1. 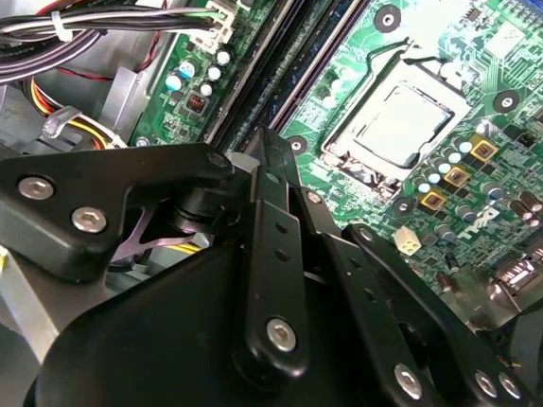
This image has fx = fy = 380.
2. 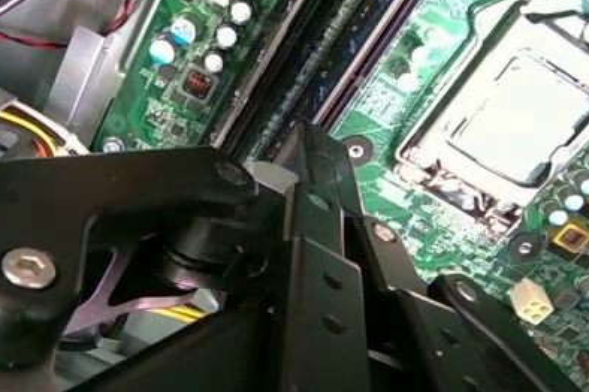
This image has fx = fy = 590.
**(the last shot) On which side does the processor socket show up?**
right

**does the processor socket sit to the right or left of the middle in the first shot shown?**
right

